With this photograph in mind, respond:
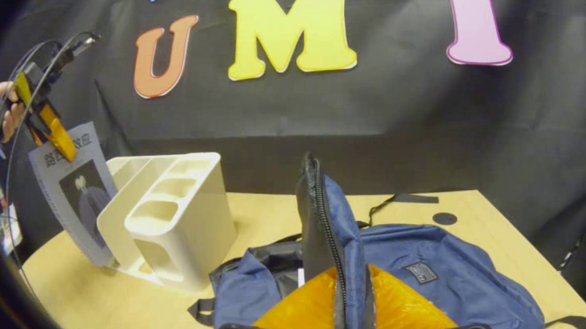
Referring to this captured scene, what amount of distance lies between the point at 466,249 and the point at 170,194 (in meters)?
0.488

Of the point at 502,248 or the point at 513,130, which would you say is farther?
the point at 513,130

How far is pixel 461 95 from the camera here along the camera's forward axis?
0.481 meters

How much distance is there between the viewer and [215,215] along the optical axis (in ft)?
1.437

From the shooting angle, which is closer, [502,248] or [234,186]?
[502,248]

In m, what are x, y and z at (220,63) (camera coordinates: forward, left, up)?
(0.690, 0.225, 0.327)

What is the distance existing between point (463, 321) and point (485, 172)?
49.8cm

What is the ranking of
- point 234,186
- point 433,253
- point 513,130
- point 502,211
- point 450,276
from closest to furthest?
point 450,276
point 433,253
point 513,130
point 502,211
point 234,186

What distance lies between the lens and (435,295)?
0.246m

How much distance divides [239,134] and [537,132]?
30.97 inches

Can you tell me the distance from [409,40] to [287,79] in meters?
0.315

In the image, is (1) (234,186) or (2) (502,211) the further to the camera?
(1) (234,186)

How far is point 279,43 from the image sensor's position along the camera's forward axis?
615mm

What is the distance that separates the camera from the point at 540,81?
0.381 m

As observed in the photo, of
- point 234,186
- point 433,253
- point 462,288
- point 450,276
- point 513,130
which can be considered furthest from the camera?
point 234,186

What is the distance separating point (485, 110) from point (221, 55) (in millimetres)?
719

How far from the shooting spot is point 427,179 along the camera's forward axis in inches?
23.74

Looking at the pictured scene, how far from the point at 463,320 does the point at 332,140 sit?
51.5 cm

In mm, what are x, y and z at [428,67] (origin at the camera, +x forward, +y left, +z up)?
(488, -288, 251)

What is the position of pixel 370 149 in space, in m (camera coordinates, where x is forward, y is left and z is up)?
(0.604, -0.184, 0.044)

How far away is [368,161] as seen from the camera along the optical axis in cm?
62.3

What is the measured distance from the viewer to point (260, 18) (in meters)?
0.615

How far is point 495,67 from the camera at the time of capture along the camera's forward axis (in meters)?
0.420
